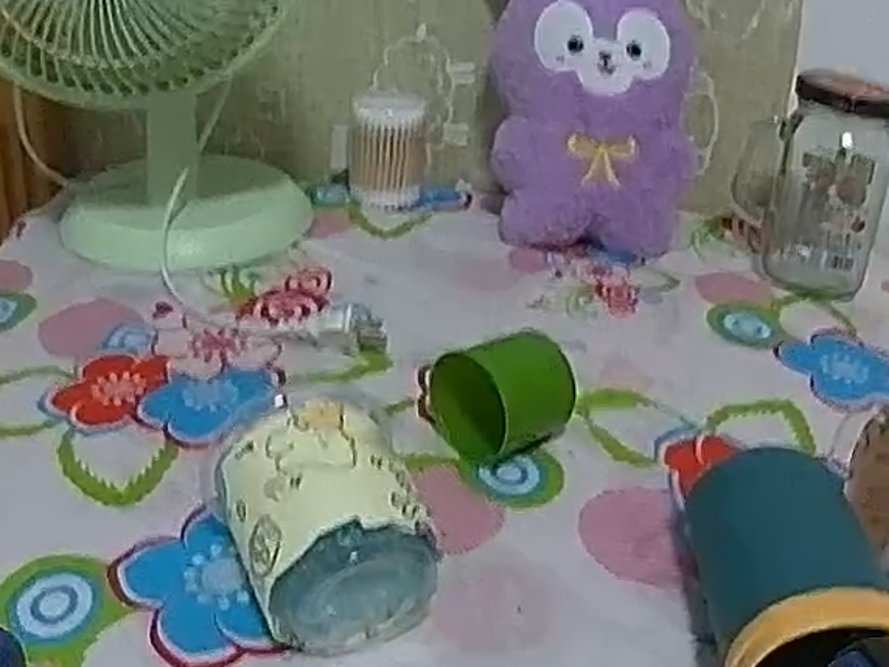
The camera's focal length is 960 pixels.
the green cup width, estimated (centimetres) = 5
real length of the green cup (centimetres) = 7
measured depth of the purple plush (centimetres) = 60
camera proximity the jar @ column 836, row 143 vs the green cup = green cup
